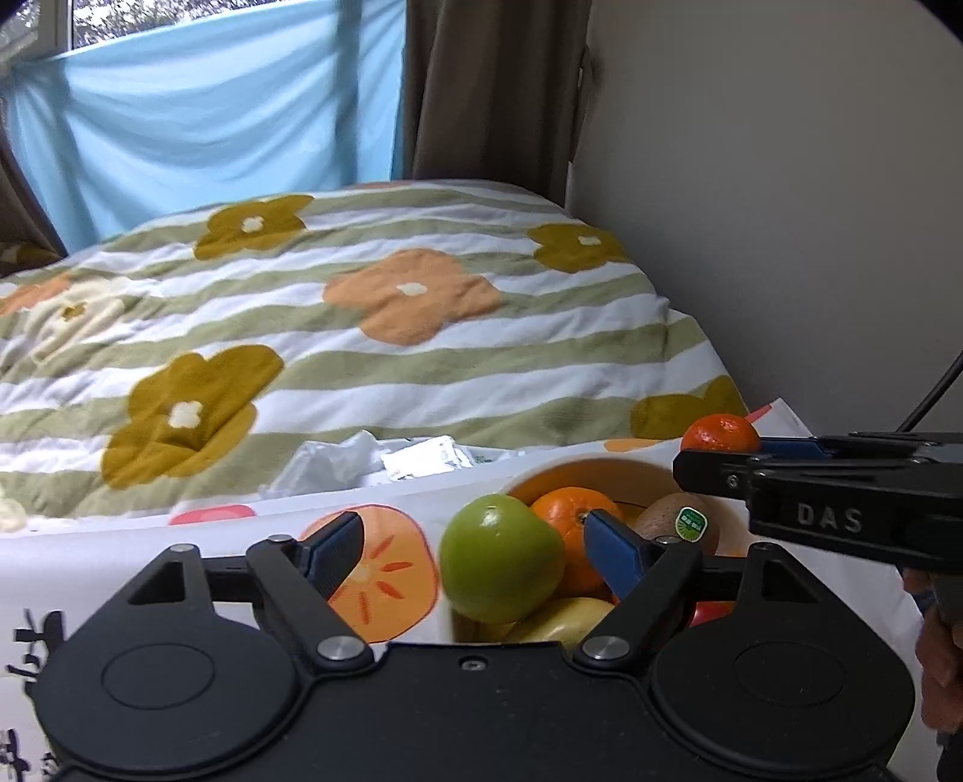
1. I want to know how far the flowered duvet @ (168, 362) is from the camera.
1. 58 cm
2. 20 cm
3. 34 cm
1
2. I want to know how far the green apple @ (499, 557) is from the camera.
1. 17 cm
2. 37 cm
1
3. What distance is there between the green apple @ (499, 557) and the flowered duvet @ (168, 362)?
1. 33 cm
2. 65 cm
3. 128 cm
2
